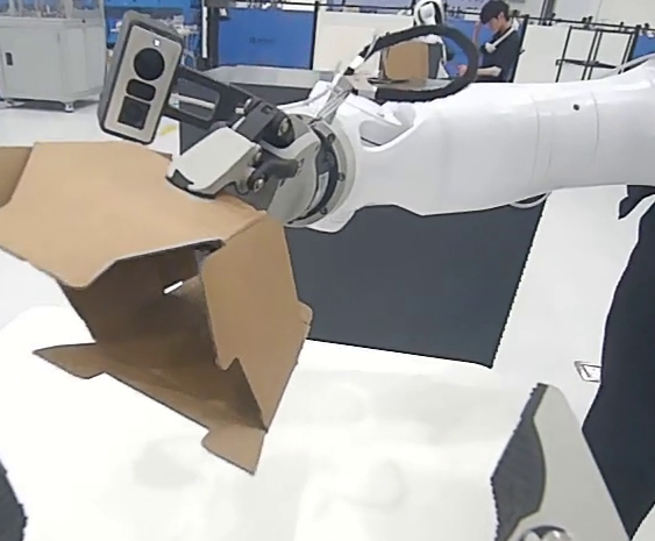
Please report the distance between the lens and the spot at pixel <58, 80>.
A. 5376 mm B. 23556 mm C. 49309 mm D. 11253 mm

A

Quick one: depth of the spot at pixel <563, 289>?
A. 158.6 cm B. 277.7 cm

B

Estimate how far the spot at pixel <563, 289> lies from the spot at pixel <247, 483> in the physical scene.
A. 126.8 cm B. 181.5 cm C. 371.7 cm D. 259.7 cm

D

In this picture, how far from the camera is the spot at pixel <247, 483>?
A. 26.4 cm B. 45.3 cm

B

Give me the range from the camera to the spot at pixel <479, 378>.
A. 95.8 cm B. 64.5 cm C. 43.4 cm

B

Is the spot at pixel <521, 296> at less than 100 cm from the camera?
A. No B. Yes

A

